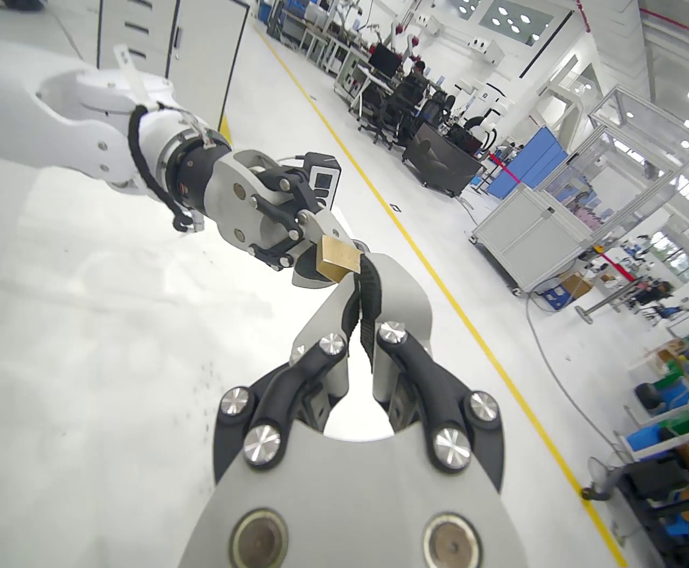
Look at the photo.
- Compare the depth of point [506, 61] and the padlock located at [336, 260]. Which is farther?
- Point [506, 61]
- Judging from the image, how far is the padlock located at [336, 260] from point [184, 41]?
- 2156 mm
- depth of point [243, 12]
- 1422 mm
